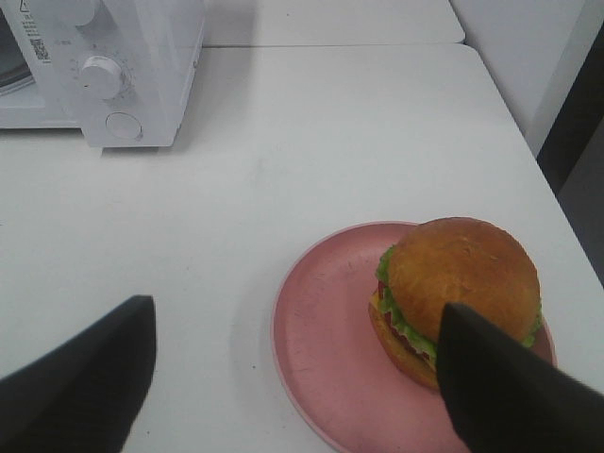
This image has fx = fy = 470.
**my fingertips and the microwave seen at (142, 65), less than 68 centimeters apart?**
Yes.

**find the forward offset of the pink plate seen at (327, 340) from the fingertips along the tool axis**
The pink plate seen at (327, 340): 0.206 meters.

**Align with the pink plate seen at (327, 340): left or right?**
I'm going with right.

